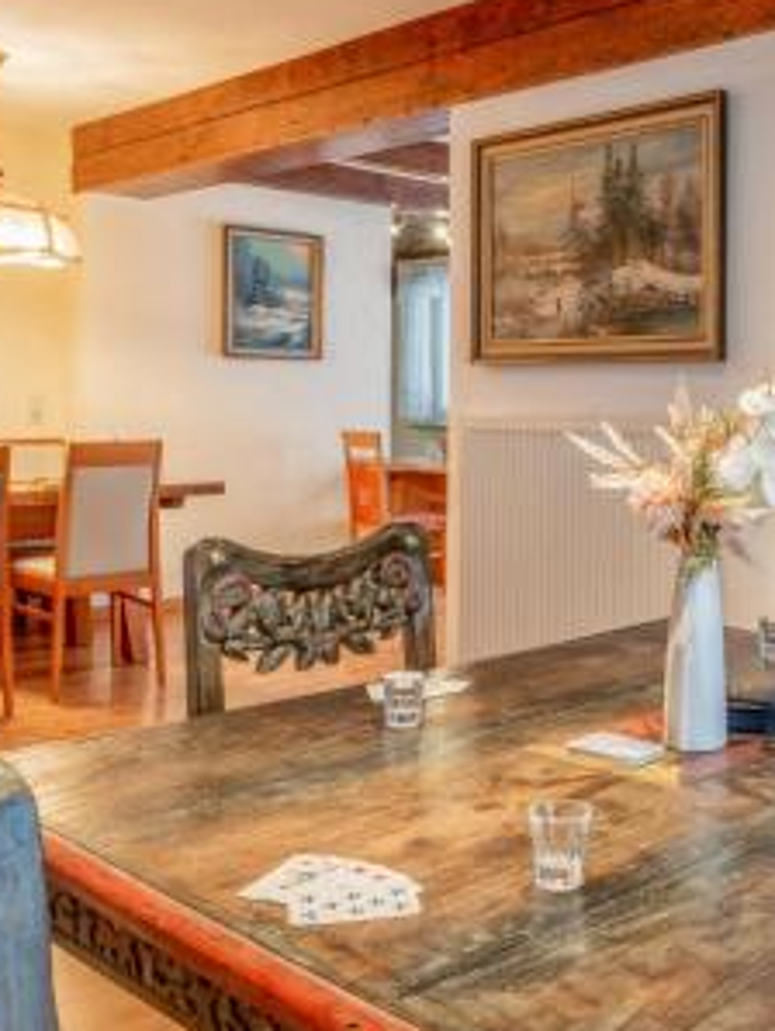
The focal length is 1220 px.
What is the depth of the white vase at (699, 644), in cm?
148.6
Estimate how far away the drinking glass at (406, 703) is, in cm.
156.0
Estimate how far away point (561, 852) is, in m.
1.06
